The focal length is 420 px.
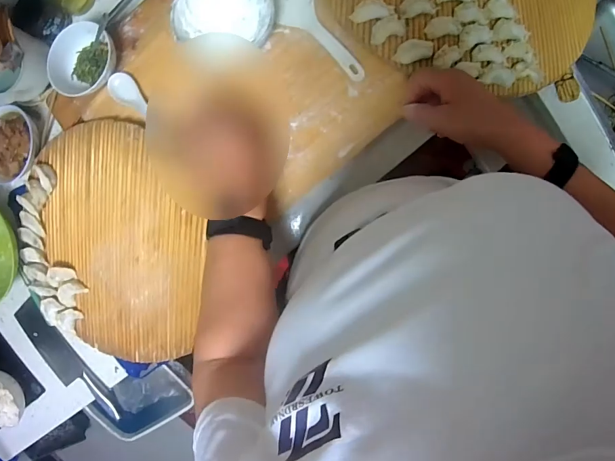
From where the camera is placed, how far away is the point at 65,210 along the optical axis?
588mm

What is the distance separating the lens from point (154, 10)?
1.785 ft

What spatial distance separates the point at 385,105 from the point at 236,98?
203 millimetres

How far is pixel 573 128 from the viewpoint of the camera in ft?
1.959

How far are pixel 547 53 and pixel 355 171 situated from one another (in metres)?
0.367

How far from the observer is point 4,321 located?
67.4 cm

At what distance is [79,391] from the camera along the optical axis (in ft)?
2.228

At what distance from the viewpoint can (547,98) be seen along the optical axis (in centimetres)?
58.7

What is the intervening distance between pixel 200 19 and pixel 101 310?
1.602 ft

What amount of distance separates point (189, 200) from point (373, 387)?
0.411 m

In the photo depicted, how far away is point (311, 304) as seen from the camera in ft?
0.935

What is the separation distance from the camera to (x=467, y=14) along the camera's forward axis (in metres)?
0.493

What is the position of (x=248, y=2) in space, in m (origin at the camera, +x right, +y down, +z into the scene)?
(-0.075, -0.311, 0.504)

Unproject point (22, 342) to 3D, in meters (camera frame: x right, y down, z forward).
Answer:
(-0.571, 0.236, 0.679)

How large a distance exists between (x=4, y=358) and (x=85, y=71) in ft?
2.063

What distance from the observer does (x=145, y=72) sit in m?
0.549

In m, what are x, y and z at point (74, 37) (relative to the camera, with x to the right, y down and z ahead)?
(-0.351, -0.294, 0.513)
